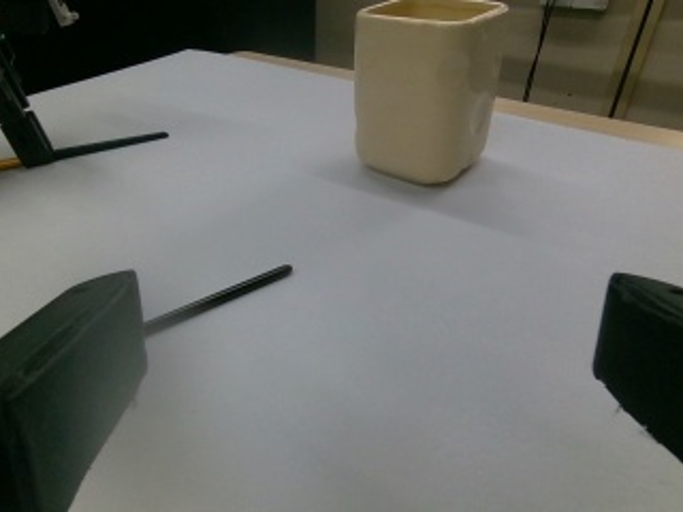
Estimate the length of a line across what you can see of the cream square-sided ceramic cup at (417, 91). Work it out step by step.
Real size ≈ 9.5 cm
Endpoints: (355, 91), (494, 91)
Size in the image = 494 − 355 = 139 px
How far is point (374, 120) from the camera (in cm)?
32.5
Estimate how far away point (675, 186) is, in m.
0.323
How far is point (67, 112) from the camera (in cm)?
49.1
